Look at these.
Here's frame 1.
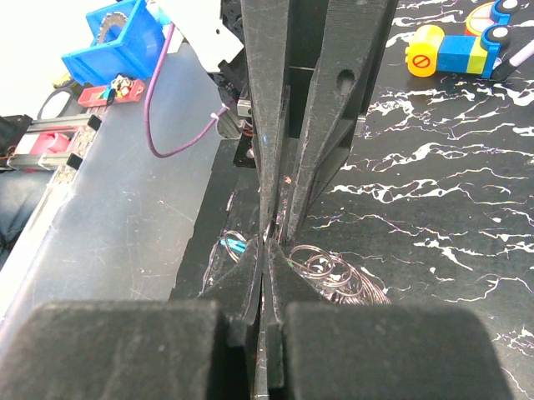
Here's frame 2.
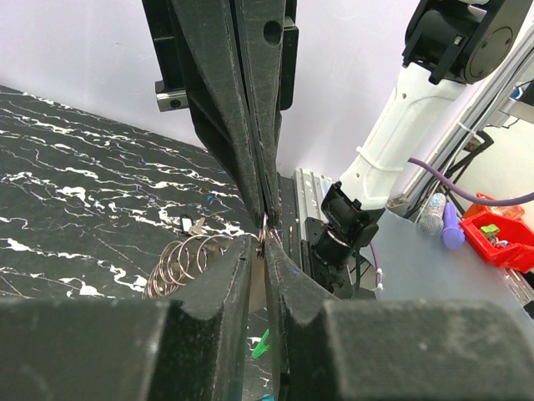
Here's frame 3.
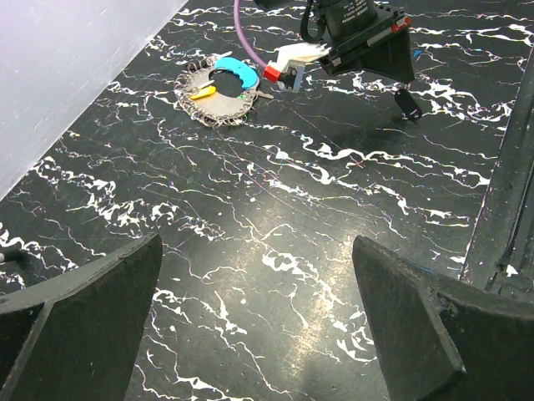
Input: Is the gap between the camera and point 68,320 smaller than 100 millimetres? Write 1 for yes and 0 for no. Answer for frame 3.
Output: 1
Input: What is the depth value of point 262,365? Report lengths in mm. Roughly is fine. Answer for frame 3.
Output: 340 millimetres
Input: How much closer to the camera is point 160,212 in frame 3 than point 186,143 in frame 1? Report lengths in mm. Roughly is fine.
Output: 152 millimetres
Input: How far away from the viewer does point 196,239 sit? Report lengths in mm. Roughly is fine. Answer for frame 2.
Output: 512 millimetres
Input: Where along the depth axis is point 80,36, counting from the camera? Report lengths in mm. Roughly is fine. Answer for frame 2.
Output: 646 millimetres
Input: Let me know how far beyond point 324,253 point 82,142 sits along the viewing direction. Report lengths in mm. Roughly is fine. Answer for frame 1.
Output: 352 millimetres
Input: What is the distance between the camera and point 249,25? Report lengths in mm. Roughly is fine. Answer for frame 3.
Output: 665 millimetres
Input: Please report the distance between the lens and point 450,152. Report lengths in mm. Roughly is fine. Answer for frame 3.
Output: 408 millimetres
